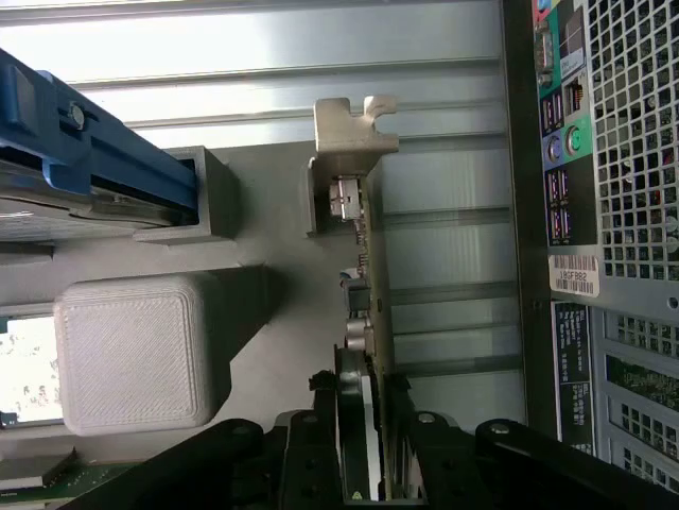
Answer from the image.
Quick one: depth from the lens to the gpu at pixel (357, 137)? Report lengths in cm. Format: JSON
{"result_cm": 9.5}

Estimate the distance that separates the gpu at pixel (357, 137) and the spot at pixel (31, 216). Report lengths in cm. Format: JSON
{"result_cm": 9.1}

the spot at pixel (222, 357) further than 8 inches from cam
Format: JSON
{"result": false}

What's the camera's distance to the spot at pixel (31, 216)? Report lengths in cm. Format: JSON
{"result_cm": 11.2}

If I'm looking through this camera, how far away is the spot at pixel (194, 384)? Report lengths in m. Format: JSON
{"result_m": 0.076}

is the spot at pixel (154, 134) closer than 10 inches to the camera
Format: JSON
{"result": true}

